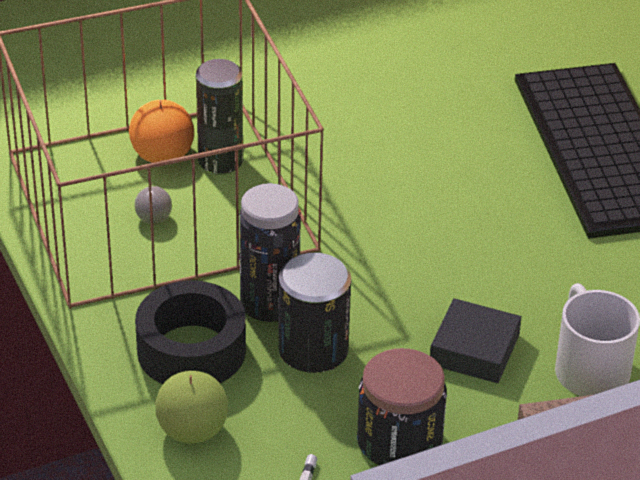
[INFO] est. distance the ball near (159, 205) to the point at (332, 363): 0.30 metres
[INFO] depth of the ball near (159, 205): 2.24 metres
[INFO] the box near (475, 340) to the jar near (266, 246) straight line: 0.24 metres
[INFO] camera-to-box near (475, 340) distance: 2.09 metres
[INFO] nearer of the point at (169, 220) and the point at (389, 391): the point at (389, 391)
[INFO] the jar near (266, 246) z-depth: 2.07 metres
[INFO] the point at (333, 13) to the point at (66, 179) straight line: 0.46 metres
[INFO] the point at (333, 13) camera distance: 2.58 metres
